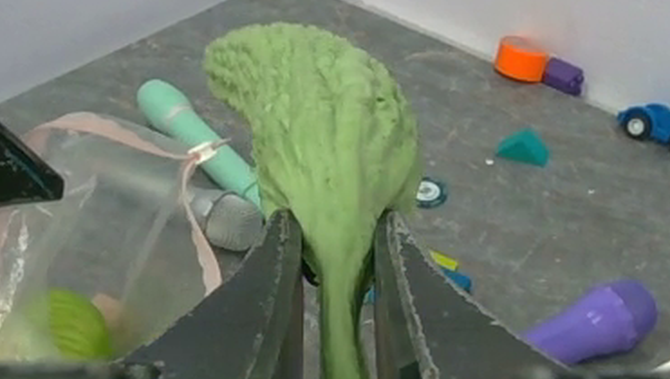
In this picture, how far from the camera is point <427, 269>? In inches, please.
I'd say 4.3 inches.

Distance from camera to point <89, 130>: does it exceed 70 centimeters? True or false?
false

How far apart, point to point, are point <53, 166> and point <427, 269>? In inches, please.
Approximately 14.8 inches.

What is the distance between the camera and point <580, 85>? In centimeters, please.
Its depth is about 84.1 centimeters.

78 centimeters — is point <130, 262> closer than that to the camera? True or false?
true

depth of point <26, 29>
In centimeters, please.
Depth: 92.9 centimeters.

